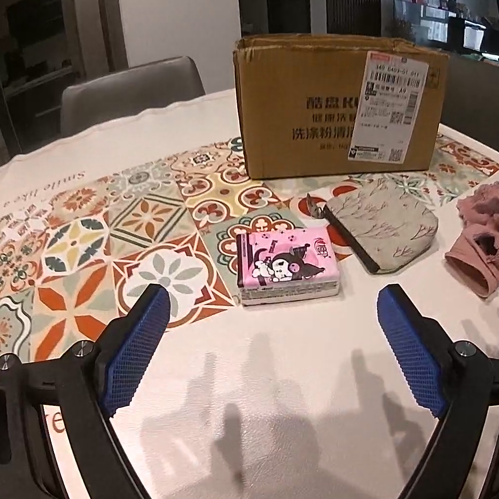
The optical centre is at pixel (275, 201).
pos of the pink cartoon tissue pack relative to cam, x right, y down, z forward, in inches
=> 0.3, 1.6, 8.1
